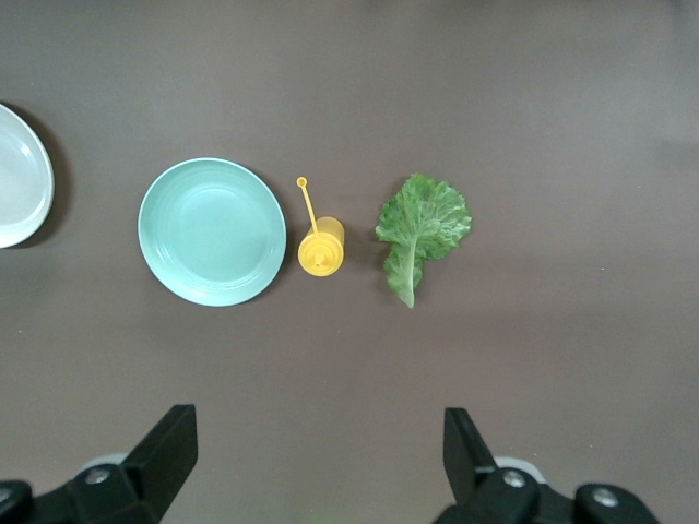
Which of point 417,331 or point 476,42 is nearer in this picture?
point 476,42

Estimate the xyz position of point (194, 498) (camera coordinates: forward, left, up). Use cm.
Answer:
(67.9, 25.5, -38.0)

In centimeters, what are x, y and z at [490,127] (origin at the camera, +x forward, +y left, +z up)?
(54.8, -18.1, 17.8)

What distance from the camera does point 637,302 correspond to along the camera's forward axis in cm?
59.5

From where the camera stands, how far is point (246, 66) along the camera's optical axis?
21.18 inches

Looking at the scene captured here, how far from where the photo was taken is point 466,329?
1.997 feet

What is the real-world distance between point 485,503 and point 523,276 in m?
0.540

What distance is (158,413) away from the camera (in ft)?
2.125

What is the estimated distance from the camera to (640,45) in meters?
0.524

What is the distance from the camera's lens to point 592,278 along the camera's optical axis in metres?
0.589

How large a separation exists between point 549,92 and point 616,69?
86 millimetres

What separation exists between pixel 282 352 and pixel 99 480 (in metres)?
0.525

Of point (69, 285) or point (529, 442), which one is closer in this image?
point (69, 285)

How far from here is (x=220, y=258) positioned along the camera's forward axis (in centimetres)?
58.8

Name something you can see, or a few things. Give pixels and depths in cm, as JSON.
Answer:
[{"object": "mint green plate", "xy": [213, 230], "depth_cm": 58.0}, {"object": "yellow squeeze bottle", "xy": [319, 248], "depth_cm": 43.6}, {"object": "green lettuce leaf", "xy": [421, 226], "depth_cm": 55.8}]

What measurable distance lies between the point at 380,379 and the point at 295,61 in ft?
1.490

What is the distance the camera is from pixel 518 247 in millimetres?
582

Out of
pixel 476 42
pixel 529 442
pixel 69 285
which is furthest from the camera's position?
pixel 529 442
